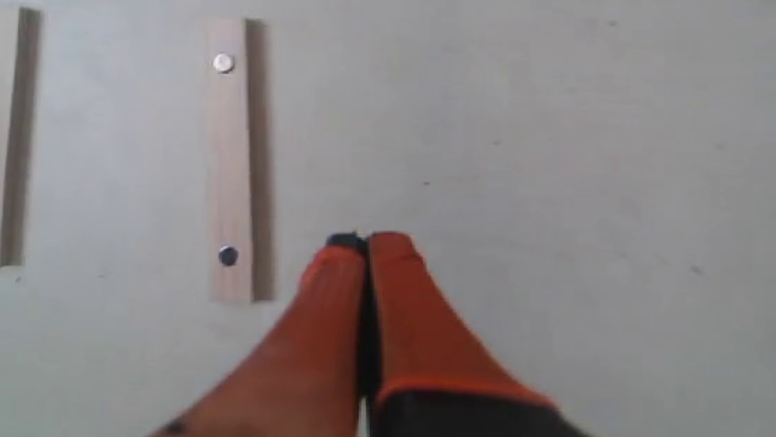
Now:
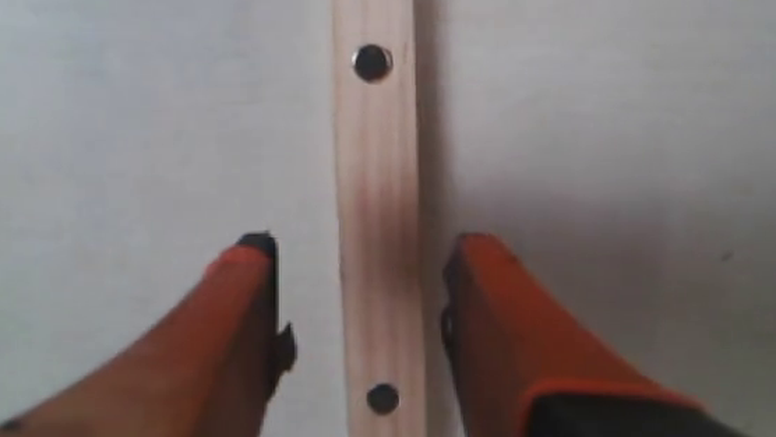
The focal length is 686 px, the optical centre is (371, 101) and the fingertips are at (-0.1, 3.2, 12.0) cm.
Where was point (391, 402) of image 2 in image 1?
[233, 259]
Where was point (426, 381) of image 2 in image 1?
[252, 252]
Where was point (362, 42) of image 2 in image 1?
[218, 53]
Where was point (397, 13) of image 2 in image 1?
[236, 38]
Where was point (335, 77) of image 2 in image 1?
[204, 72]
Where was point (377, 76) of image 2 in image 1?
[225, 71]
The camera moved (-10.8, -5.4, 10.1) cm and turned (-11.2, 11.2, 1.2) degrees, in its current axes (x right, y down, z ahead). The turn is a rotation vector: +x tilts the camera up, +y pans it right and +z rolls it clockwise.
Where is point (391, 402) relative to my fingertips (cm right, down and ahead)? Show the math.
In image 1: (233, 259)
Lens distortion: small
Corrected for the turn = (233, 259) rotated by (11.2, -11.2, -1.2) degrees = (93, 131)
Shift in x = 93 - 391 = -298 px
Pixels from centre = 93 - 371 = -278 px
Depth = (focal length · move right - pixels from centre · move ahead) / shift = (686 · (-10.8) - (-278) · 10.1) / (-298) = (-7408.8 - (-2807.8)) / (-298) = -4601 / (-298) = 15.4 cm
Right of the camera = (x - centre x) · depth / focal length = (391 - 371) · 15.4 / 686 = 0.4 cm
Down from the camera = (y - centre y) · depth / focal length = (402 - 101) · 15.4 / 686 = 6.8 cm
Offset = (right, down, depth) - fingertips = (0.4, 6.8, 15.4) - (-0.1, 3.2, 12.0) = (0.5, 3.6, 3.4) cm
Between the fingers? no
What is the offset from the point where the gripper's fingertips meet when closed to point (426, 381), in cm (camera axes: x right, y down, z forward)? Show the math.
In image 1: (252, 252)
Lens distortion: small
Corrected for the turn = (252, 252) rotated by (11.2, -11.2, -1.2) degrees = (114, 123)
Shift in x = 114 - 426 = -312 px
Pixels from centre = 114 - 371 = -257 px
Depth = (focal length · move right - pixels from centre · move ahead) / shift = (686 · (-10.8) - (-257) · 10.1) / (-312) = (-7408.8 - (-2595.7)) / (-312) = -4813.1 / (-312) = 15.4 cm
Right of the camera = (x - centre x) · depth / focal length = (426 - 371) · 15.4 / 686 = 1.2 cm
Down from the camera = (y - centre y) · depth / focal length = (381 - 101) · 15.4 / 686 = 6.3 cm
Offset = (right, down, depth) - fingertips = (1.2, 6.3, 15.4) - (-0.1, 3.2, 12.0) = (1.3, 3.1, 3.4) cm
Between the fingers? no
